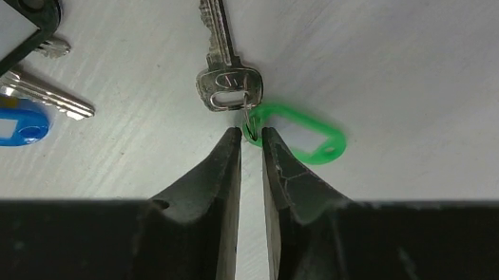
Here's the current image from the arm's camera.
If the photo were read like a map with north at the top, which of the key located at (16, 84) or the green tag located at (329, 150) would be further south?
the green tag
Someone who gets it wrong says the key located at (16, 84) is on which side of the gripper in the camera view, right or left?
right
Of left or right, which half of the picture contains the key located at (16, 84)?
left
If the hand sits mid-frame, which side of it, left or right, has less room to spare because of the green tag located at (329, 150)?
right
